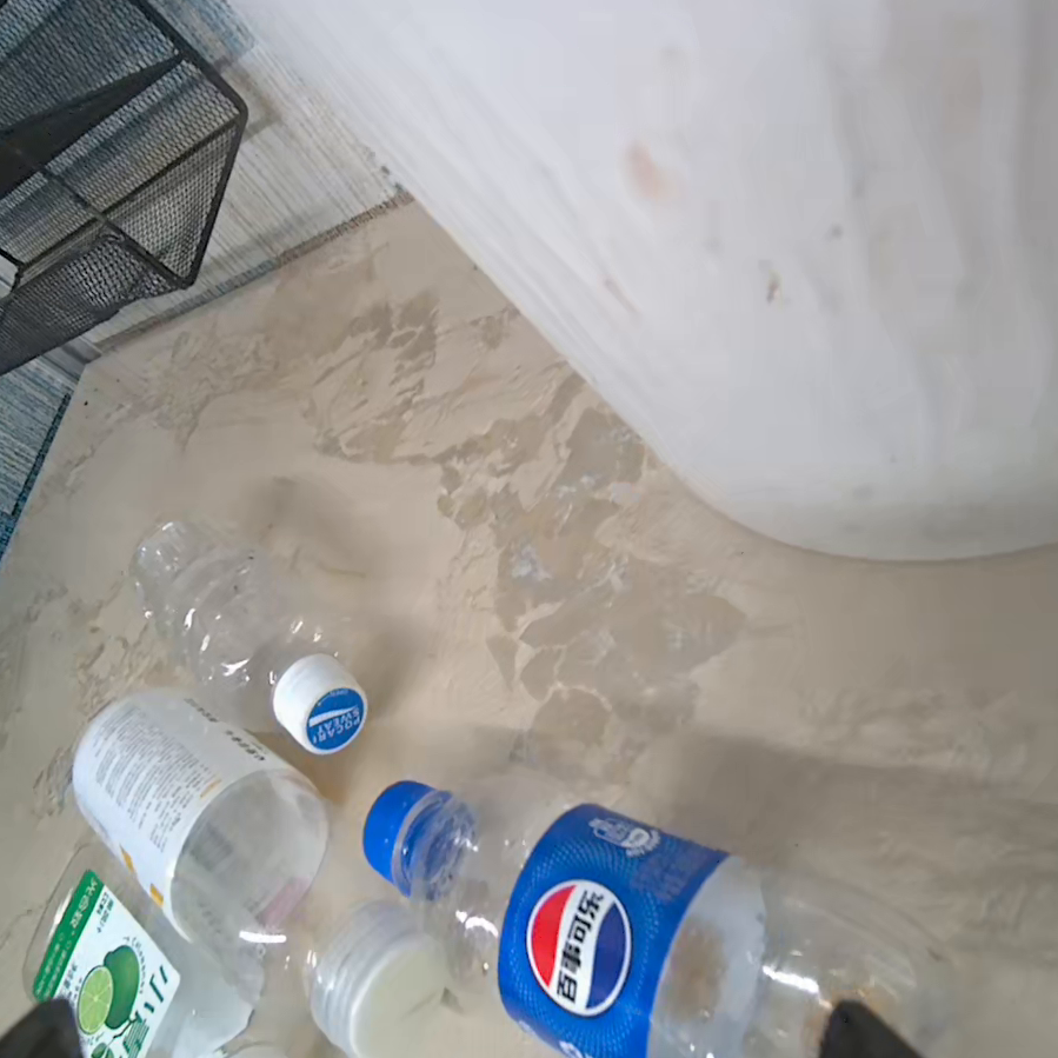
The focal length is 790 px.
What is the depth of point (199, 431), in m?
0.541
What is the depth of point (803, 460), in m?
0.190
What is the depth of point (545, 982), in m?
0.183
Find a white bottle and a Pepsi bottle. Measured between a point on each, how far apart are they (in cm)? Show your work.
White bottle: pixel (241, 625), depth ~ 32.0 cm
Pepsi bottle: pixel (672, 964), depth ~ 16.7 cm
Gap across the image ~ 14.5 cm
Depth gap = 32.0 - 16.7 = 15.3 cm
Straight-line distance = sqrt(gap across the image**2 + depth gap**2) = sqrt(14.5**2 + 15.3**2) = 21.1 cm
